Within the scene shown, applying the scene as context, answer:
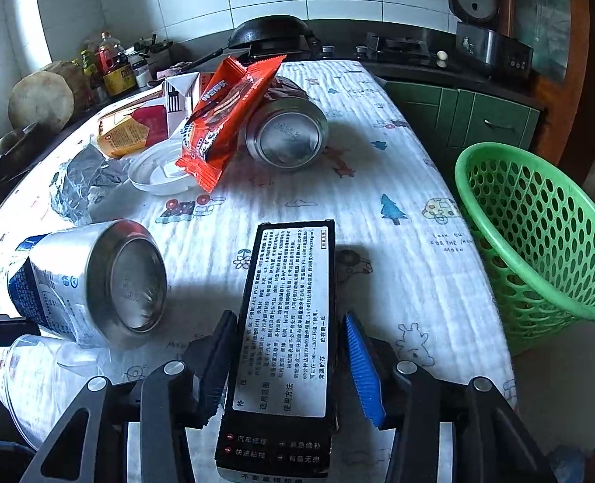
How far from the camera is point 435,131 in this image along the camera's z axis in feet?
2.39

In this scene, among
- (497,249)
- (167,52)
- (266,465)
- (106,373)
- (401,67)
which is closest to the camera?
(266,465)

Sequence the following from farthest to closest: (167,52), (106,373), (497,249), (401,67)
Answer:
(167,52), (401,67), (497,249), (106,373)

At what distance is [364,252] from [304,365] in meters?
0.08

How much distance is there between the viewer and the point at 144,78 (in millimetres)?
758

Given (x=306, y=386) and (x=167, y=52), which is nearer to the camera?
(x=306, y=386)

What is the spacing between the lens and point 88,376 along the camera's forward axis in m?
0.11

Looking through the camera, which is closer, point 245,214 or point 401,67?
point 245,214

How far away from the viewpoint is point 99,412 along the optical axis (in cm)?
4.7

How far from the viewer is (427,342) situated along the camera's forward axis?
0.386 feet

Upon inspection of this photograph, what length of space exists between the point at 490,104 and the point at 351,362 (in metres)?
0.94

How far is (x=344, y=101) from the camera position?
13.30 inches

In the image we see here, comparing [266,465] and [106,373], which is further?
[106,373]

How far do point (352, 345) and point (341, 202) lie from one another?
11.5 centimetres

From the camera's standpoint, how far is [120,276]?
0.331 feet

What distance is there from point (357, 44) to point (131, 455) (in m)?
1.26

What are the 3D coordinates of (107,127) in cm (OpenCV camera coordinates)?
(-23.7, -14.7, 25.6)

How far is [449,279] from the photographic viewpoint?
14.0 centimetres

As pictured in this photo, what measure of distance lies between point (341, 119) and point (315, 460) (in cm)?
31.9

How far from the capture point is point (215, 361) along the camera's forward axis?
0.270 ft

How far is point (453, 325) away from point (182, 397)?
0.13 metres

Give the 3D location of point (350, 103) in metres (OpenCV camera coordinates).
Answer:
(0.073, -0.190, 0.331)

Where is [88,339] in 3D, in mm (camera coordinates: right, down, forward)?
(-102, 47, 95)
